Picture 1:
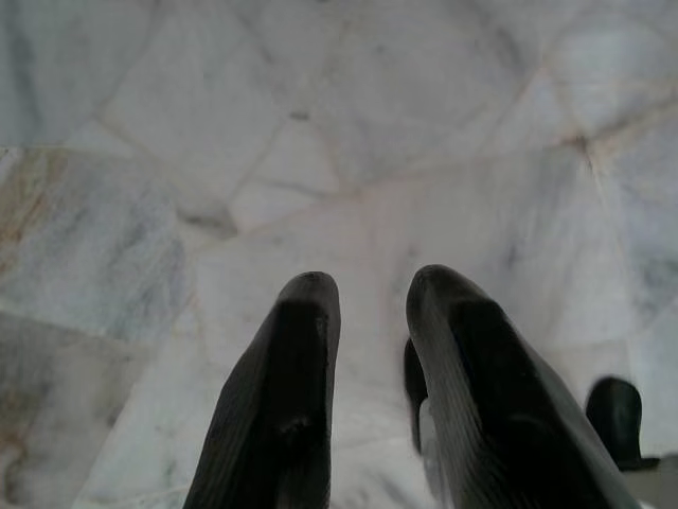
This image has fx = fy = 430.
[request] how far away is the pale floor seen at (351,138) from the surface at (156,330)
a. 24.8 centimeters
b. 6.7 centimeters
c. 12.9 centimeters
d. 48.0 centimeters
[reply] d
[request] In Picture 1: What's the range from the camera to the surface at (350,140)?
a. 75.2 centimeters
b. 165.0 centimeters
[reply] a
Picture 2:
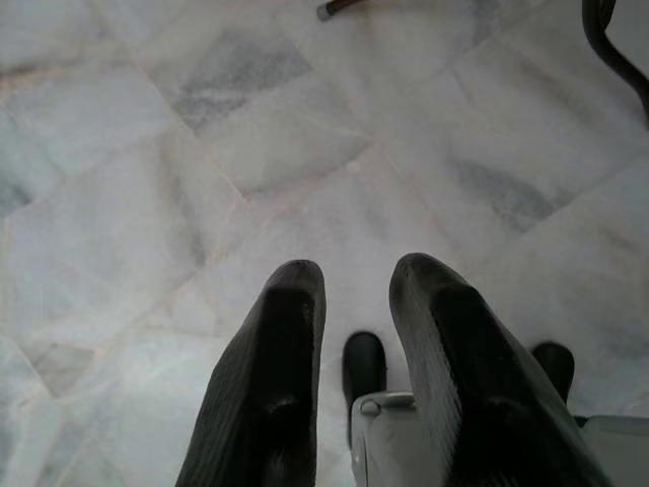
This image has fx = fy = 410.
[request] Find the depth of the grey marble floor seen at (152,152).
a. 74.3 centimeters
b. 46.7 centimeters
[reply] a
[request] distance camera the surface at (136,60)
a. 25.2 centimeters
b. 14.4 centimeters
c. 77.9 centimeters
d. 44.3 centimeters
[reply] c
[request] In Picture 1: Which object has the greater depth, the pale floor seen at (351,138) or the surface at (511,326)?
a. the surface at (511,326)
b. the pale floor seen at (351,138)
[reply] b
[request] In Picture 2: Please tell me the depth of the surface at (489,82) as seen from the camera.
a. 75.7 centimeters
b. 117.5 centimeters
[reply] a
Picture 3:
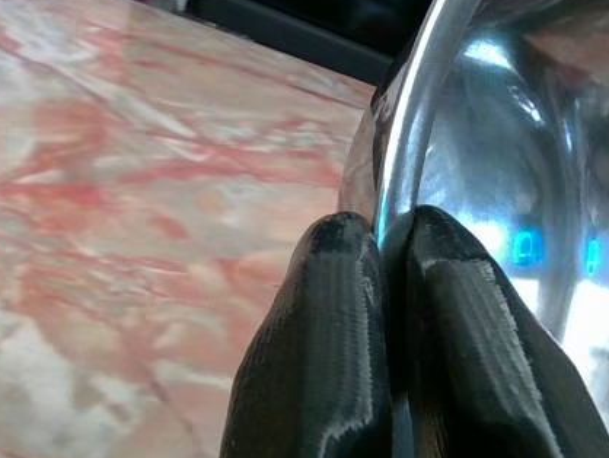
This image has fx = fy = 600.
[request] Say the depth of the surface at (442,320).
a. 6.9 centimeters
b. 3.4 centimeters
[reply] a
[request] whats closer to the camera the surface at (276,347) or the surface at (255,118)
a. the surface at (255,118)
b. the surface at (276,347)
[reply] b
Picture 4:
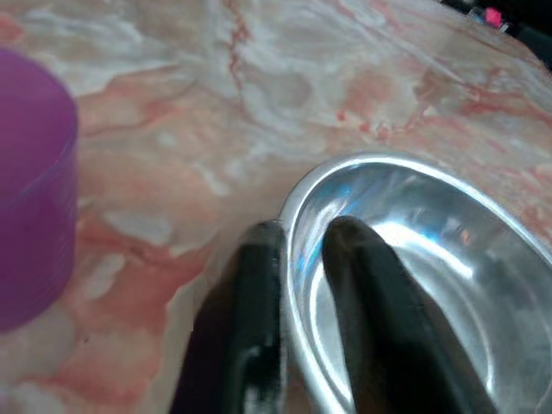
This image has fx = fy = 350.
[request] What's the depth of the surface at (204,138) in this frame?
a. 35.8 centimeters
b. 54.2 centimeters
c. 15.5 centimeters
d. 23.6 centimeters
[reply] d
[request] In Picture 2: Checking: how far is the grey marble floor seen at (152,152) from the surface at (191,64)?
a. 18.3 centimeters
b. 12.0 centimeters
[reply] a
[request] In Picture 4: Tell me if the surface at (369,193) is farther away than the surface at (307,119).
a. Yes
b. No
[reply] b
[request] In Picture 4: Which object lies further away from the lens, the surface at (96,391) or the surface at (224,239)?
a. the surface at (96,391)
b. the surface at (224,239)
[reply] b
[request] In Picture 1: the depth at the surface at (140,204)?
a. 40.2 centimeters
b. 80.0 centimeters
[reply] b
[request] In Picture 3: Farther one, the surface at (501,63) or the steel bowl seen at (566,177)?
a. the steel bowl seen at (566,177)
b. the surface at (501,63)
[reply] a
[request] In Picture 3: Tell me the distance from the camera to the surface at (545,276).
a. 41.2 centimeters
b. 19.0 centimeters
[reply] b
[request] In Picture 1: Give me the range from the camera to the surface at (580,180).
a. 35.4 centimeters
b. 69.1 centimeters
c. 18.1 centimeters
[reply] b
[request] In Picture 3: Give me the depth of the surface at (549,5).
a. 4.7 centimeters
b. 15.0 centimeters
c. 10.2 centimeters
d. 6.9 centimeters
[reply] b
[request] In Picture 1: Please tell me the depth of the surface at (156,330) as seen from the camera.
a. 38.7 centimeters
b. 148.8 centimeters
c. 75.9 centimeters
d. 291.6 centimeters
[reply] c
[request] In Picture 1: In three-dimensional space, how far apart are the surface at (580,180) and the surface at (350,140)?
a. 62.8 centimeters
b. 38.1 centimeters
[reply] b
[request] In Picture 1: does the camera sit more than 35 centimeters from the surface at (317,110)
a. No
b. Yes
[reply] b
